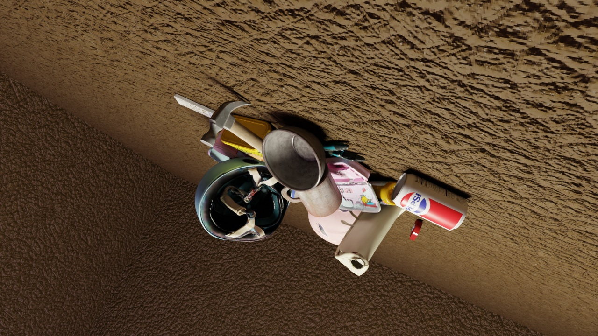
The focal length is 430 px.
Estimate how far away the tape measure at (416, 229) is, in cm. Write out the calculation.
Edge pixels: (420, 219), (411, 240)
Real span ≈ 6.4 cm
Span in the image = √((420 - 411)² + (240 - 219)²) = 23 px
Distance = focal length × real span / span in the image = 430 × 6.4 / 23 = 119.7 cm
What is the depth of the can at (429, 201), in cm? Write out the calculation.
Edge pixels: (395, 185), (464, 218)
Real span ≈ 15.0 cm
Span in the image = √((464 - 395)² + (218 - 185)²) = 76 px
Distance = focal length × real span / span in the image = 430 × 15.0 / 76 = 84.9 cm
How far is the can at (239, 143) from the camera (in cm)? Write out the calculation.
Edge pixels: (222, 142), (261, 153)
Real span ≈ 9.6 cm
Span in the image = √((261 - 222)² + (153 - 142)²) = 41 px
Distance = focal length × real span / span in the image = 430 × 9.6 / 41 = 100.7 cm
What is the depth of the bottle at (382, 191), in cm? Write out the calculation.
Edge pixels: (370, 183), (396, 182)
Real span ≈ 6.2 cm
Span in the image = √((396 - 370)² + (183 - 182)²) = 26 px
Distance = focal length × real span / span in the image = 430 × 6.2 / 26 = 102.5 cm
